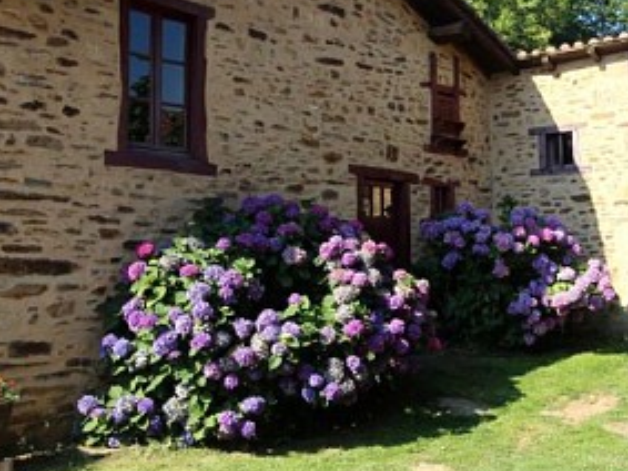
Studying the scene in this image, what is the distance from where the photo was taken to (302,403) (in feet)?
27.5

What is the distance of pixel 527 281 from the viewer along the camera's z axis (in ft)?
40.3

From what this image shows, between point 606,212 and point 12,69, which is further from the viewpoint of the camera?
point 606,212

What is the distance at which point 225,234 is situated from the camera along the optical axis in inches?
348

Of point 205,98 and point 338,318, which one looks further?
point 205,98

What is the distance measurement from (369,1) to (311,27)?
1.54 meters

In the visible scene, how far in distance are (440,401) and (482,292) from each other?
9.99 feet

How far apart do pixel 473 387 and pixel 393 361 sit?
209 cm

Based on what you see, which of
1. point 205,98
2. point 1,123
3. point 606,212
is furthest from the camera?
point 606,212

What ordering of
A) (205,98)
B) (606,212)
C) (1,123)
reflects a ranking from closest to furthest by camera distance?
1. (1,123)
2. (205,98)
3. (606,212)

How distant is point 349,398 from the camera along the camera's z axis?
802cm

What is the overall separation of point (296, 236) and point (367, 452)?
2419 millimetres

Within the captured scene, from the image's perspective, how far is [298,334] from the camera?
779cm

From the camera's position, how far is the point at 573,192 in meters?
13.7

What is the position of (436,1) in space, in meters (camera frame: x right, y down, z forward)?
(1.96, -3.74, 13.08)

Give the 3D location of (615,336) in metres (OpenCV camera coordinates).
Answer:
(4.78, 1.60, 12.88)

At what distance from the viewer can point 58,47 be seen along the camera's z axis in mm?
8358

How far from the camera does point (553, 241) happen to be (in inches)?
493

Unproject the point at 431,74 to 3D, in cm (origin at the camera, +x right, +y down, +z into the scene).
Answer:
(194, -264, 1346)

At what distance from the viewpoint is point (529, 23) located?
97.1 ft

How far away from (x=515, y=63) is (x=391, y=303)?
7519 mm

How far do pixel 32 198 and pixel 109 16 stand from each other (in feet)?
6.98
